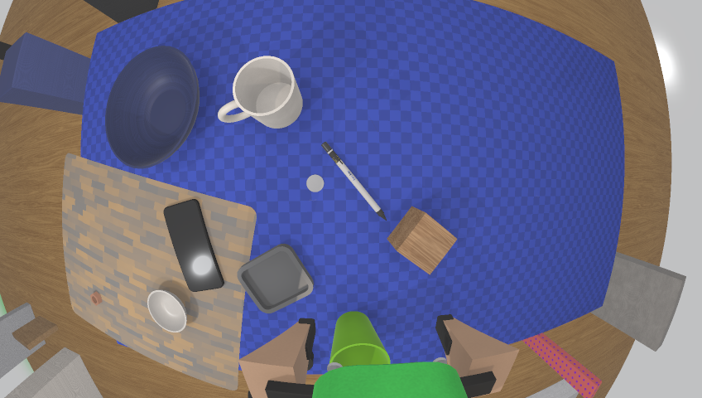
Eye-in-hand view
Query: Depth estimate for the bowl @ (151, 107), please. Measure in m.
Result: 0.33
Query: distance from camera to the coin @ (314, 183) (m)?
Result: 0.37
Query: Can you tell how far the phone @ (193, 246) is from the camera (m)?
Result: 0.36
